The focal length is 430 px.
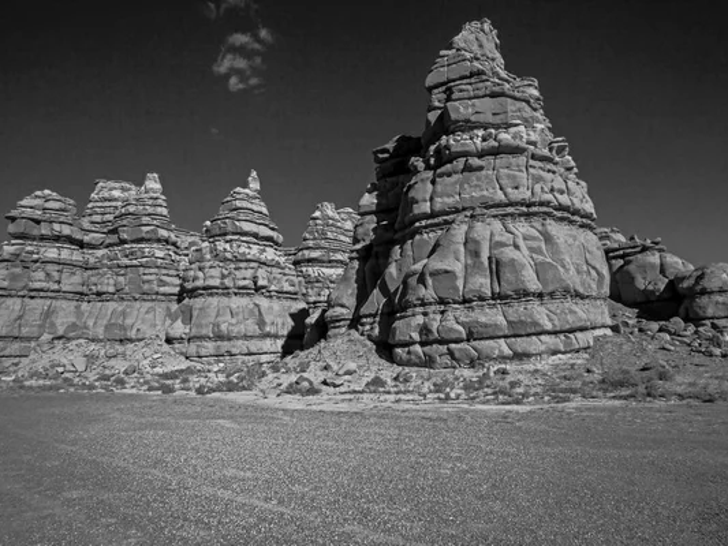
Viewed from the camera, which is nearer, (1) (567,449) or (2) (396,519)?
(2) (396,519)

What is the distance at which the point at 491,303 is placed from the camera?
18743 millimetres

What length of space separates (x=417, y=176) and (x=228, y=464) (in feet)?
61.9

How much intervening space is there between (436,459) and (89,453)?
20.6 ft

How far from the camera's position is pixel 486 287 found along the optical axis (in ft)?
62.2

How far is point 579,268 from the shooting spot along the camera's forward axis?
20.3 meters

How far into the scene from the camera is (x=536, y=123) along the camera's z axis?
23.3m

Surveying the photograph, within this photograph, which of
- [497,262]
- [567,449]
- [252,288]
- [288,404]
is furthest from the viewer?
[252,288]

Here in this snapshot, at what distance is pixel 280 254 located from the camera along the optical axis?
3801 centimetres

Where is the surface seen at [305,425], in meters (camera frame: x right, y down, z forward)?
(-1.42, 3.67, 10.43)

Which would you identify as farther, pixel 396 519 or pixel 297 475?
pixel 297 475

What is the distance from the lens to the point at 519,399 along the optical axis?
1305 cm

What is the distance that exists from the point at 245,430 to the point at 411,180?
56.0ft

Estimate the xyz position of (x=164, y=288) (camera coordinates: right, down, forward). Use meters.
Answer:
(-16.53, 1.31, 35.60)

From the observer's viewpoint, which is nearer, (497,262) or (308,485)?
(308,485)

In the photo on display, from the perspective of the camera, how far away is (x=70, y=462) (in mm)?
7325

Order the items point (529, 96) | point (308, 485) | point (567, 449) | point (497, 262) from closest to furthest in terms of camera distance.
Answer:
point (308, 485) < point (567, 449) < point (497, 262) < point (529, 96)

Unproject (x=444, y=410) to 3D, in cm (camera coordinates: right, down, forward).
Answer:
(223, 381, 1210)

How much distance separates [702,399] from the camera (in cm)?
1136

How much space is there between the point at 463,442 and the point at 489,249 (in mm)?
12852

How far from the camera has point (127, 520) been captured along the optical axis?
4808mm

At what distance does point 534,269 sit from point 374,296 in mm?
8128

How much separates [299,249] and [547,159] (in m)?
31.1
